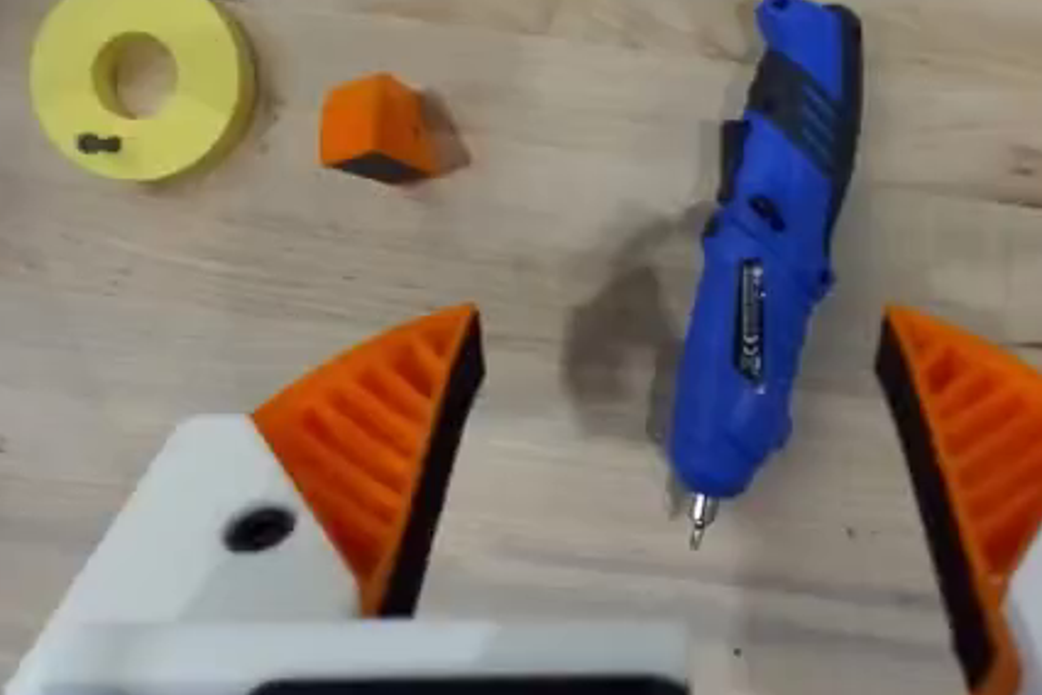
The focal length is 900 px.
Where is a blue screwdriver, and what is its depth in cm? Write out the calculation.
Position in the image: (769, 287)
Edge pixels: (723, 500), (815, 2)
Span in pixels = sqrt((815 - 723)**2 + (500 - 2)**2) = 506 px
Actual span ~ 20.2 cm
Distance = focal length * actual span / span in pixels = 900 * 20.2 / 506 = 35.9 cm
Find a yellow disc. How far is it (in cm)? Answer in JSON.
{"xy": [140, 77], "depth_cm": 39.2}
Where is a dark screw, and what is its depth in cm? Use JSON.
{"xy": [96, 145], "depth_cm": 36.8}
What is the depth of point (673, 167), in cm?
39.3
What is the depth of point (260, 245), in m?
0.394
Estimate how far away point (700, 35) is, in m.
0.392
